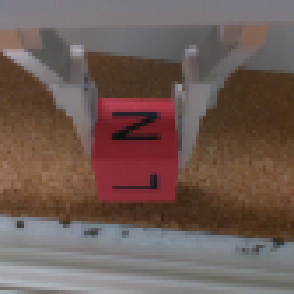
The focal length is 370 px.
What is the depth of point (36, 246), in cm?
18.0
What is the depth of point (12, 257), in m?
0.172
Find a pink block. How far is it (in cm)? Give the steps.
Pixel: (138, 145)
Edge pixels: (92, 150), (176, 150)
Apparent size = 176 - 92 = 84 px
Physical size ≈ 3.7 cm
Depth = focal length * physical size / apparent size = 370 * 3.7 / 84 = 16.3 cm
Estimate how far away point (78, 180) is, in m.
0.208
